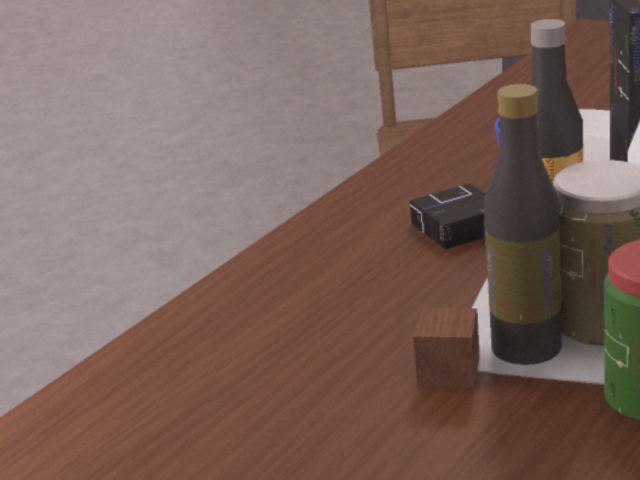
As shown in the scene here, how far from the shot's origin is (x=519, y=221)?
0.972m

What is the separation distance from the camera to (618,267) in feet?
2.968

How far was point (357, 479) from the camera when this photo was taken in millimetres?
918

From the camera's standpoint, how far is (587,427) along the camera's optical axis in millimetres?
944

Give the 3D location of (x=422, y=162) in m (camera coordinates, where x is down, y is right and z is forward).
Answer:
(-0.090, 0.120, 1.446)

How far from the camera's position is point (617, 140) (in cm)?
128.6

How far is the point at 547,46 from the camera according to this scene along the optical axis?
1.093m

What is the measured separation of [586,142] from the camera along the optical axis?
143.4cm

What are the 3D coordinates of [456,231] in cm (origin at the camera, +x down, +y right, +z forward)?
(-0.8, 13.7, 123.6)

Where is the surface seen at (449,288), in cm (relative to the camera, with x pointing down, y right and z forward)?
(4.6, 12.2, 116.7)

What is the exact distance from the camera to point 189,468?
0.954 m

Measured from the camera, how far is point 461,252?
4.039 feet

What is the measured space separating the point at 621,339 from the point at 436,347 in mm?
156
